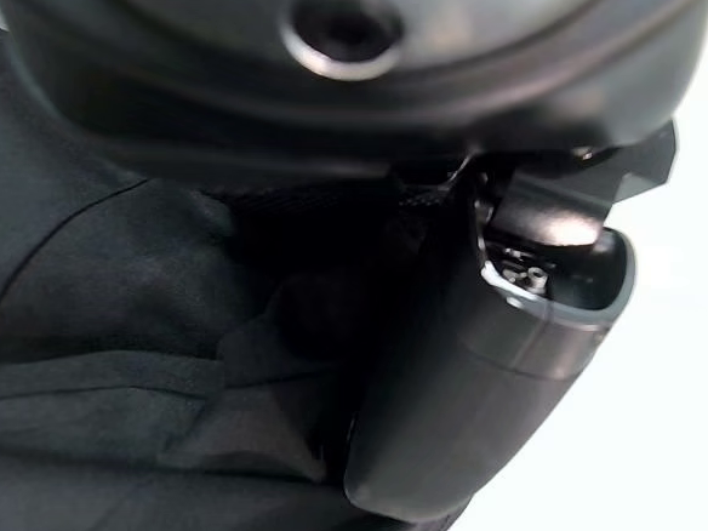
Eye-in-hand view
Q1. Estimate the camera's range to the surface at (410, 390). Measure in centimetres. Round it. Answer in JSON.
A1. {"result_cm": 7}

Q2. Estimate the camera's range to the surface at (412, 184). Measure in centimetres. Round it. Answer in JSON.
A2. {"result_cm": 7}

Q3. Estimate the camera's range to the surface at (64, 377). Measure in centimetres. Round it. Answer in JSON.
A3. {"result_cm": 10}

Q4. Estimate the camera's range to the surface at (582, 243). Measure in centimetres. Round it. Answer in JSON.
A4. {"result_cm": 6}

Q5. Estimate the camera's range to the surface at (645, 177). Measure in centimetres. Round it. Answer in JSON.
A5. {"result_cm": 6}

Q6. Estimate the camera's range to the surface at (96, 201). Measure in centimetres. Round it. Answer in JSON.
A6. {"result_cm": 12}

